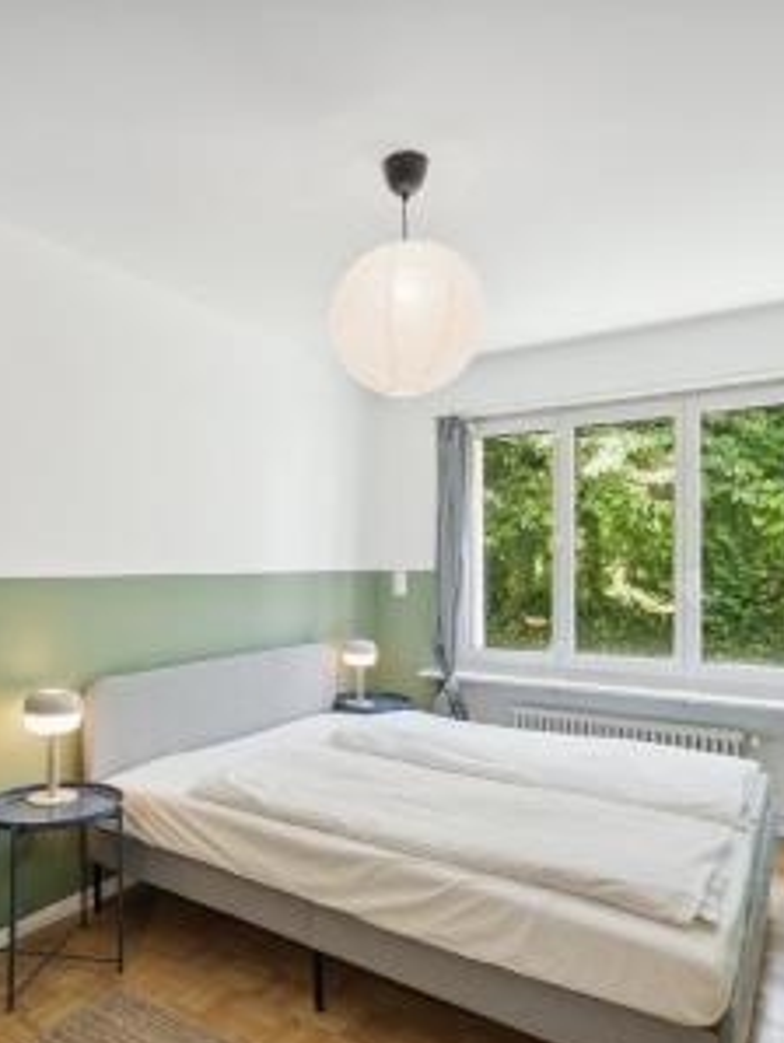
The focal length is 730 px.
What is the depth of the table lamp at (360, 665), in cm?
419.9
